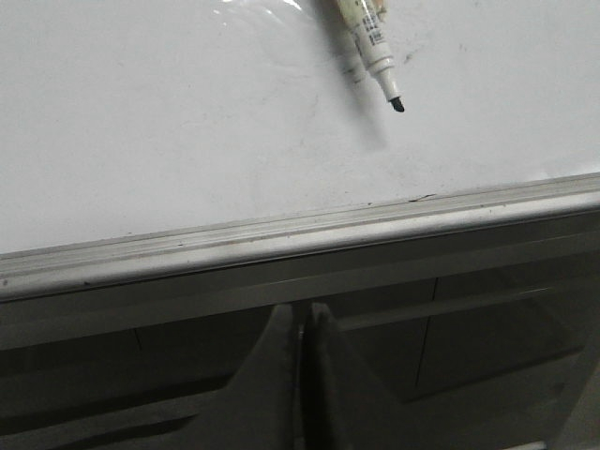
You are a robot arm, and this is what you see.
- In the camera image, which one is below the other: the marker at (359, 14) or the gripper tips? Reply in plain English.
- The gripper tips appear below the marker at (359, 14) in the camera image.
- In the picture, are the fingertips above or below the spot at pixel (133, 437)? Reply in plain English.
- The fingertips appear above the spot at pixel (133, 437) in the picture.
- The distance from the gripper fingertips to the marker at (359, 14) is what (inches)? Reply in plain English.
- Straight-line range from the fingertips to the marker at (359, 14): 6.7 inches.
